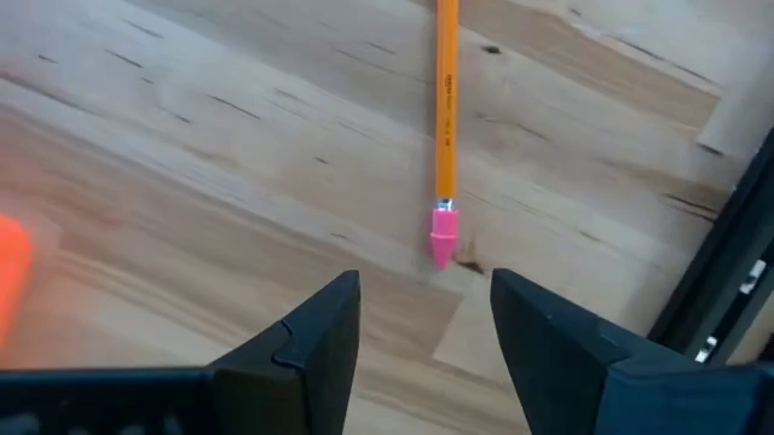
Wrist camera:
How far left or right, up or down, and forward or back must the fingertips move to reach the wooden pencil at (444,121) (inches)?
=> right by 0.4 inches; up by 1.5 inches; forward by 2.6 inches
